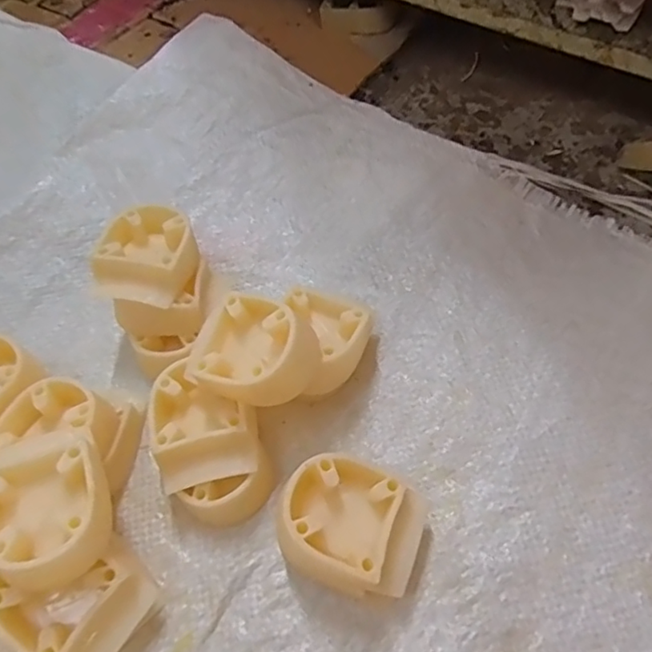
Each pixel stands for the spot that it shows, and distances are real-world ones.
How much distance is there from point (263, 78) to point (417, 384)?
24.5 centimetres

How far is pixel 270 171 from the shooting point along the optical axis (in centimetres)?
37.5

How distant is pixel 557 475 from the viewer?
10.92 inches

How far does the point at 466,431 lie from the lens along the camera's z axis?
289mm

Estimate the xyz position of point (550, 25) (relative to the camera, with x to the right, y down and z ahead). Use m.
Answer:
(0.145, -0.194, 0.370)

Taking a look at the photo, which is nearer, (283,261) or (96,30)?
(283,261)

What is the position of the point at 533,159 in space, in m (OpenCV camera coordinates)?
(0.141, -0.113, 0.391)

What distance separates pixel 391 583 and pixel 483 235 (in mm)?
211

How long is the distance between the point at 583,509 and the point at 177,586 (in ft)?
0.632

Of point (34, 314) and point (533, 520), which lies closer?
point (533, 520)

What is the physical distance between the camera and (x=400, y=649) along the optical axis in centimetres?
24.3

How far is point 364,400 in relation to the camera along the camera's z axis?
308 millimetres

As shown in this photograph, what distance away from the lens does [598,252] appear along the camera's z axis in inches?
13.37

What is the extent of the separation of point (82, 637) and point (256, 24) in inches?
17.93

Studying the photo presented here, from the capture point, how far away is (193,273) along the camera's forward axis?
12.36 inches

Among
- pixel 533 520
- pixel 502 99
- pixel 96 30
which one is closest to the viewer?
pixel 533 520

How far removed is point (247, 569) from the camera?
0.266 meters

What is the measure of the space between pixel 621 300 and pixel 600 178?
9.9 centimetres

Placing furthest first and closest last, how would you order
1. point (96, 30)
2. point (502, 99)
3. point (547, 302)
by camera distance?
point (96, 30) > point (502, 99) > point (547, 302)

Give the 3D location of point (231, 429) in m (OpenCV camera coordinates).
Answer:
(-0.043, 0.047, 0.262)

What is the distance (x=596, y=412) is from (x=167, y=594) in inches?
8.90

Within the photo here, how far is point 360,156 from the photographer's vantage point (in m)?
0.379

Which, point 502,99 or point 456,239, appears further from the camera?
point 502,99
